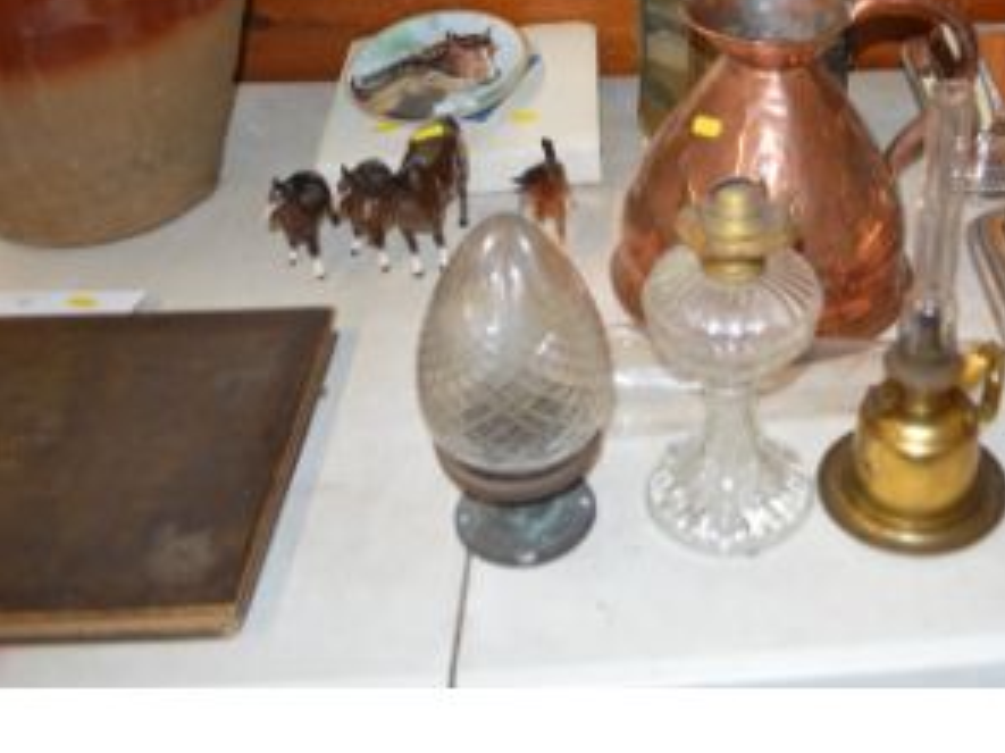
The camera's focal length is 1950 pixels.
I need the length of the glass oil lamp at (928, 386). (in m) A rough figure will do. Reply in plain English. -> In real life, the glass oil lamp at (928, 386) is about 0.3 m long.
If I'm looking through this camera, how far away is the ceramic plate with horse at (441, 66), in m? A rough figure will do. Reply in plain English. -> The distance between the camera and the ceramic plate with horse at (441, 66) comes out to 1.7 m.
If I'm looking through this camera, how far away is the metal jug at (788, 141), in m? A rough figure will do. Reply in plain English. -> The depth of the metal jug at (788, 141) is 1.4 m.
